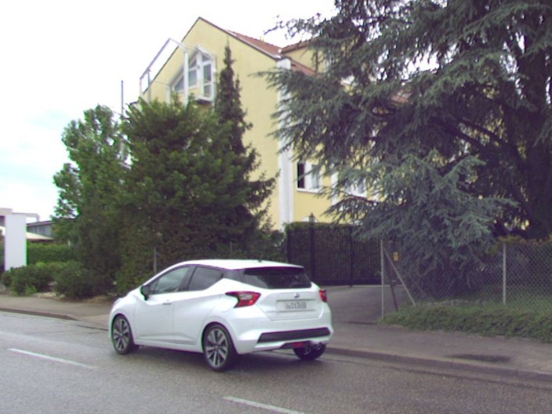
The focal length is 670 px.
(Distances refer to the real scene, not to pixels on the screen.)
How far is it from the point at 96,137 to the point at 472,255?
137 ft

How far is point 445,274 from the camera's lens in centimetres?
1439

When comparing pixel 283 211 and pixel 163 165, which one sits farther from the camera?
pixel 283 211

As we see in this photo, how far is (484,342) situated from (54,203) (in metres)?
42.1

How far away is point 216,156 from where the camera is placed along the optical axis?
21397mm

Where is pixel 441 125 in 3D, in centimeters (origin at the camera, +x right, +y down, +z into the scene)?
(373, -180, 1483)

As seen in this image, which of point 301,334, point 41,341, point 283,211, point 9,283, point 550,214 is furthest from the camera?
point 283,211

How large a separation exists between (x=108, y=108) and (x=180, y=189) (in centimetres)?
3149

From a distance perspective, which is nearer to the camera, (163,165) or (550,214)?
(550,214)

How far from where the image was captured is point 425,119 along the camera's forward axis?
13.1 meters

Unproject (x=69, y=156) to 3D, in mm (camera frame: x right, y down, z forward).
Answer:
(-13637, -3213, 48403)

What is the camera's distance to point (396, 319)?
1239 cm

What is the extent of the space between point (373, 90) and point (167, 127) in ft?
30.9

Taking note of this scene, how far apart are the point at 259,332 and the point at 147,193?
11.4m

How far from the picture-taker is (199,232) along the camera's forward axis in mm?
20336

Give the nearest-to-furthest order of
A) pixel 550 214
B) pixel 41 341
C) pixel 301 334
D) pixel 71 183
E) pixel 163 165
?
pixel 301 334, pixel 41 341, pixel 550 214, pixel 163 165, pixel 71 183

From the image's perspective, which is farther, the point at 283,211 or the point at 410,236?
the point at 283,211

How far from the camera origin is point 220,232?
2086 centimetres

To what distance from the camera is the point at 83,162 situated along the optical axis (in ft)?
157

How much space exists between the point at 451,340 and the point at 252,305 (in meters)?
4.03

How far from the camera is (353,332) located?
325 inches

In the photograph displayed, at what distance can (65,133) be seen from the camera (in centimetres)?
4903

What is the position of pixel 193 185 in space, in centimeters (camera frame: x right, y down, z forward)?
(-228, -58, 1980)
